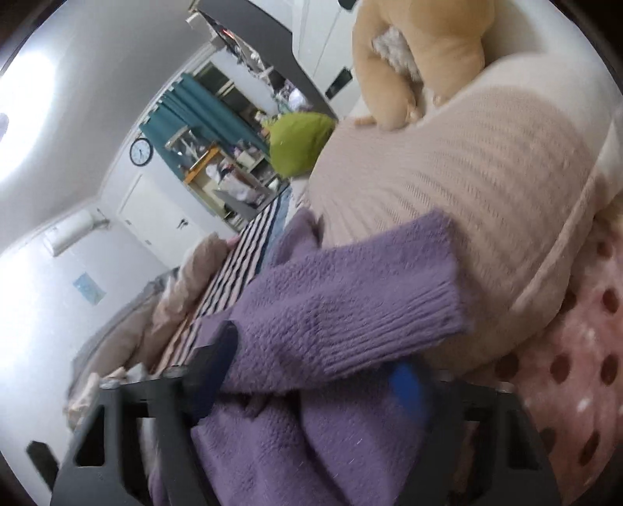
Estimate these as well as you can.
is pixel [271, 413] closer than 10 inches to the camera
Yes.
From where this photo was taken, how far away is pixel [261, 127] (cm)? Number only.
269.8
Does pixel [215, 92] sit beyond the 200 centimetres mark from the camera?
Yes.
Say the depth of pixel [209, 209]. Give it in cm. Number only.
310.2
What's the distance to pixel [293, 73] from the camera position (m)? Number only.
1.115
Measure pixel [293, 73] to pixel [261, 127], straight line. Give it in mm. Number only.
1763
